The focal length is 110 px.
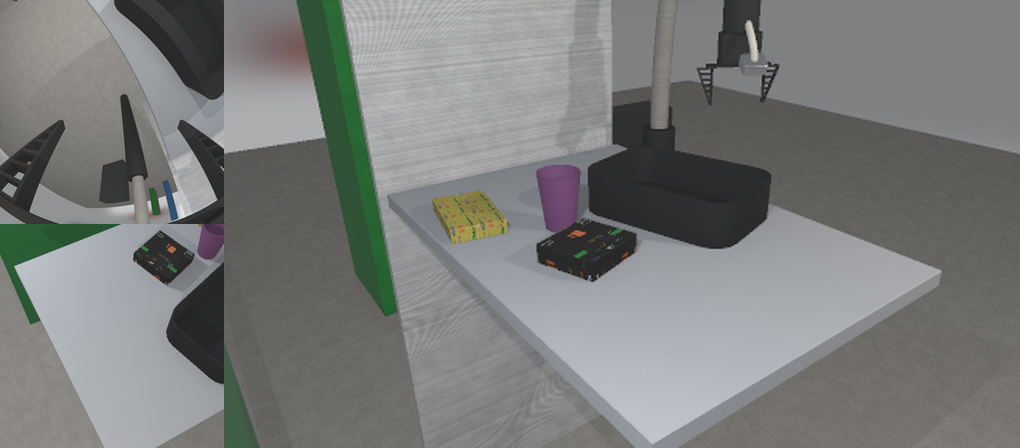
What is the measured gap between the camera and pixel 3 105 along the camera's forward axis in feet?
4.291

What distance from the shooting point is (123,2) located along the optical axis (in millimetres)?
115

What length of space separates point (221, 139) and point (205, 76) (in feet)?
1.036

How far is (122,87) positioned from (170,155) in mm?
922

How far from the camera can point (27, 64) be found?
1023 millimetres

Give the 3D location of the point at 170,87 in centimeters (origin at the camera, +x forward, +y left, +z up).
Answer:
(23.6, -14.2, 6.1)

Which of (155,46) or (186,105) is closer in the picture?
(155,46)

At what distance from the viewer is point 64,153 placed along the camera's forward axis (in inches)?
67.53

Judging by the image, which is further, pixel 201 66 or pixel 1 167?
pixel 201 66

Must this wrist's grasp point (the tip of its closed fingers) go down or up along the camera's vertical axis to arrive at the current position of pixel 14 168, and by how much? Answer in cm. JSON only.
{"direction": "down", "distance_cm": 2.6}

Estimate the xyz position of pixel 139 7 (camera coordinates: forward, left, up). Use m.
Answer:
(0.103, -0.039, 0.151)

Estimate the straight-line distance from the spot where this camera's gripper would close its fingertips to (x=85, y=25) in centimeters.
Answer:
120.5

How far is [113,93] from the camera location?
1.196 m

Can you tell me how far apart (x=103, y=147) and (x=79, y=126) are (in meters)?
0.492

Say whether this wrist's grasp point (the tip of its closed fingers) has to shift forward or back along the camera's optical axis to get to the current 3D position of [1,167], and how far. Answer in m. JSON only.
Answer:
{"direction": "back", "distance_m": 0.056}

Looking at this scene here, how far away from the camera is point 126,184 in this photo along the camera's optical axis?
1.349m

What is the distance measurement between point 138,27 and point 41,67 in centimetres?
130.3

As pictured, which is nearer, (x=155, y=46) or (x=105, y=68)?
(x=155, y=46)

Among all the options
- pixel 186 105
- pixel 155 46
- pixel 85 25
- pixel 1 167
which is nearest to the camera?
pixel 1 167

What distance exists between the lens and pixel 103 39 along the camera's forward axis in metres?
0.926

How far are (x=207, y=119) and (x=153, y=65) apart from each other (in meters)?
0.275

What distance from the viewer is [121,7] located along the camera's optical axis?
5.42 inches

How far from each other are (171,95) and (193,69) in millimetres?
112

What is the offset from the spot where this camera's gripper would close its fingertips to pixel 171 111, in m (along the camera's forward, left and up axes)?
(0.175, -0.151, 0.013)

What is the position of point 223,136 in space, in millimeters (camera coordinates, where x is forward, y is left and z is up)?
(292, -491, -106)

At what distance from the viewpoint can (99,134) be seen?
1472 mm

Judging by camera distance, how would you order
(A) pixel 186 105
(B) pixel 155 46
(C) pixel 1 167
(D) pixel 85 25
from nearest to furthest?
(C) pixel 1 167 → (B) pixel 155 46 → (A) pixel 186 105 → (D) pixel 85 25
